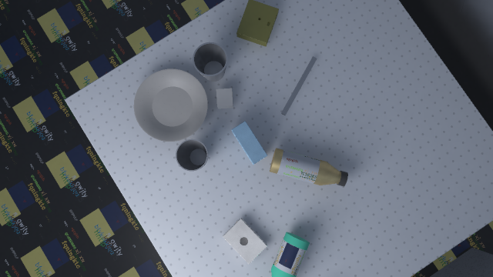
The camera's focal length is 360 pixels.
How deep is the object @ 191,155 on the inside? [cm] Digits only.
9.0
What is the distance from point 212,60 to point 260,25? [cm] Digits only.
12.5
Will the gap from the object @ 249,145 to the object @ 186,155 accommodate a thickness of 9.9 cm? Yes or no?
no
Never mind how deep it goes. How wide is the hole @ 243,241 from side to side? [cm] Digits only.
1.7
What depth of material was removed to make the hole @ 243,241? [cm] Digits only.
1.3
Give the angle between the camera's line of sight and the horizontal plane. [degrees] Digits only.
85
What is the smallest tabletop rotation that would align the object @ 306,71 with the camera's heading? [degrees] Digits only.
30
